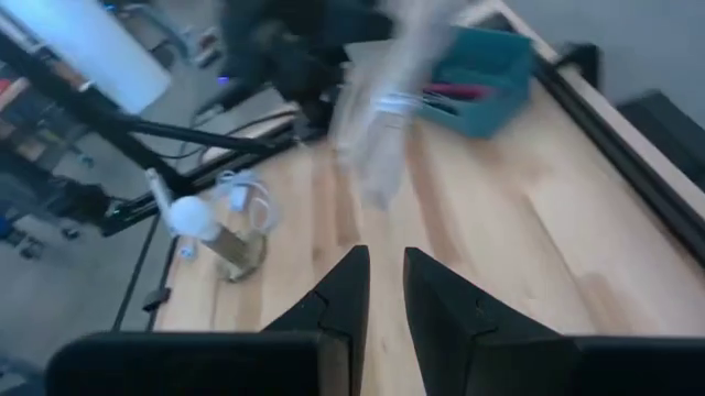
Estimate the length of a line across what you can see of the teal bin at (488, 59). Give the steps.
Physical span ≈ 16.1 cm
Opposite edges: (463, 133), (499, 32)
Span in pixels = √((499 − 463)² + (133 − 32)²) = 107 px
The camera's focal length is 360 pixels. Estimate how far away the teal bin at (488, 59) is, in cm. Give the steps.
Distance = focal length × physical span ÷ span in pixels = 360 × 16.1 ÷ 107 = 54.2 cm
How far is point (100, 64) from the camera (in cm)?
365.9
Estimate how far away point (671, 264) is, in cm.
32.7
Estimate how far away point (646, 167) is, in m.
0.373
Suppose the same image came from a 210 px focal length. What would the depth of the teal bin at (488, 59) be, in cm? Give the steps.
Distance = focal length × physical span ÷ span in pixels = 210 × 16.1 ÷ 107 = 31.6 cm
